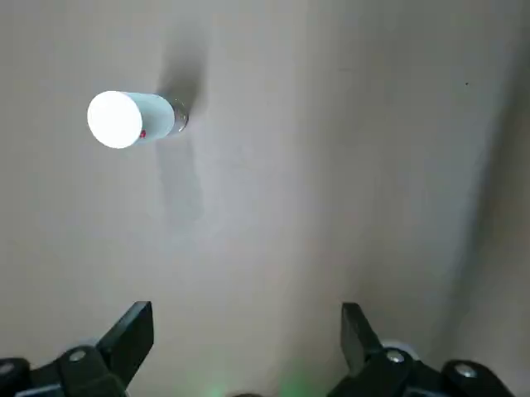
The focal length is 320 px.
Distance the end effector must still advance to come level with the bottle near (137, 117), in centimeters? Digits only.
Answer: 19.5
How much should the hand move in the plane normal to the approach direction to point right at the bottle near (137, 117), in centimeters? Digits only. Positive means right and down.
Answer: (-13.1, -11.7)
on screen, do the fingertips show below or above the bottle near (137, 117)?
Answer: below
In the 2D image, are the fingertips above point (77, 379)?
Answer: yes
